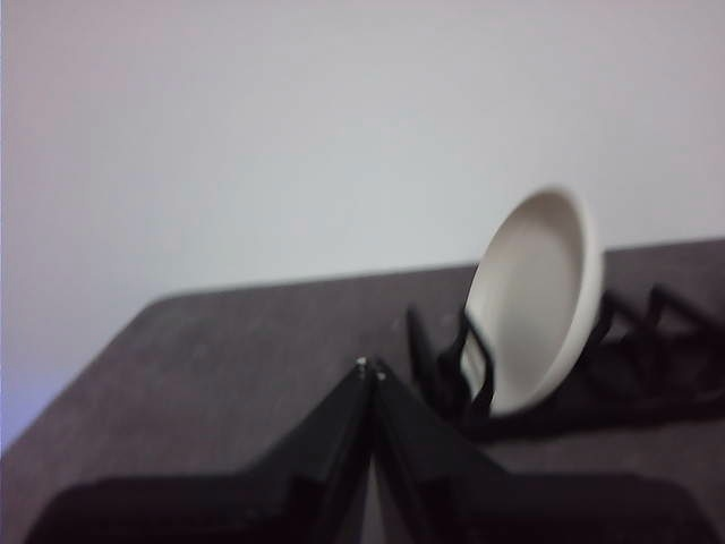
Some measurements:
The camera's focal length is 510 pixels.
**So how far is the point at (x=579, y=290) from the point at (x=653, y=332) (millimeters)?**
The actual distance between the point at (x=579, y=290) and the point at (x=653, y=332) is close to 111 millimetres.

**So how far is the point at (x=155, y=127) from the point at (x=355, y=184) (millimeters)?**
The actual distance between the point at (x=155, y=127) and the point at (x=355, y=184) is close to 286 millimetres.

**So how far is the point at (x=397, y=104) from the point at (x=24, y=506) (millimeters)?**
The actual distance between the point at (x=397, y=104) and the point at (x=24, y=506) is close to 608 millimetres.

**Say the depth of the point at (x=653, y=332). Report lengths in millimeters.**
The camera is separated from the point at (x=653, y=332) by 415 millimetres.

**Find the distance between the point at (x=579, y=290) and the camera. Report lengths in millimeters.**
From where the picture was taken, the point at (x=579, y=290) is about 352 millimetres away.

